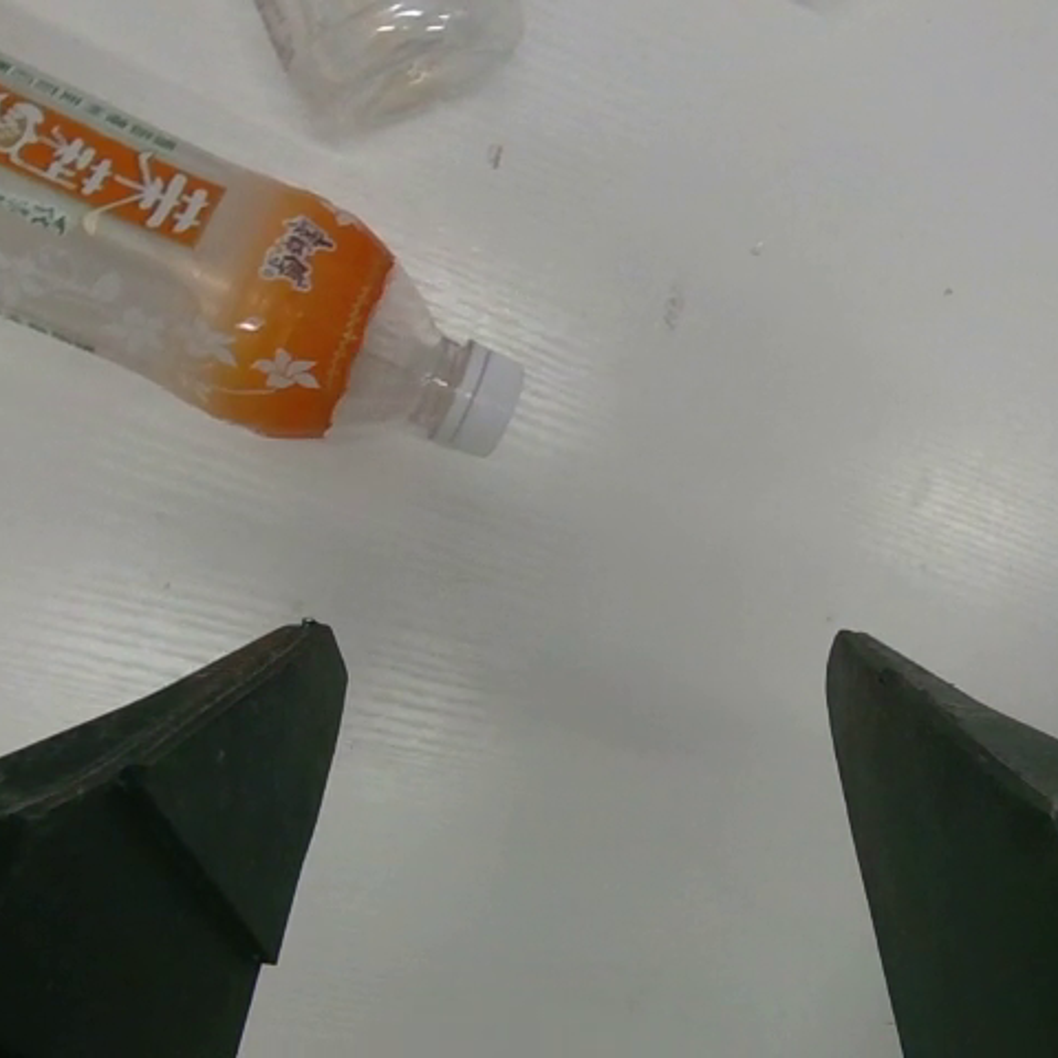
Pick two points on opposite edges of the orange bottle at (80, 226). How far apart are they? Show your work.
Physical span ≈ 5.5 cm
Opposite edges: (39, 329), (126, 112)
Span in pixels = √((126 - 39)² + (329 - 112)²) = 234 px
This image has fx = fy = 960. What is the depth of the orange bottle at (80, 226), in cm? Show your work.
Depth = focal length × physical span / span in pixels = 960 × 5.5 / 234 = 22.6 cm
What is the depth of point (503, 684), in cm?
32.5
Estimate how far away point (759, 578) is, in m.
0.343
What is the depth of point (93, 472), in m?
0.281
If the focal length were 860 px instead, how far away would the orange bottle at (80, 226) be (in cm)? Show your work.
Depth = focal length × physical span / span in pixels = 860 × 5.5 / 234 = 20.2 cm
